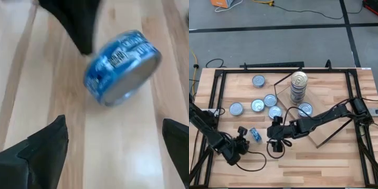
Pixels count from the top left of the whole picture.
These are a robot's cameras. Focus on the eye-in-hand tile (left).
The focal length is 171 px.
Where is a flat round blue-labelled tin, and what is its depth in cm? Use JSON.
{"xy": [121, 67], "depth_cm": 15.1}
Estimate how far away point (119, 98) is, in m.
0.21
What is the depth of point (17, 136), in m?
0.20
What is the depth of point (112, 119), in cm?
21.1
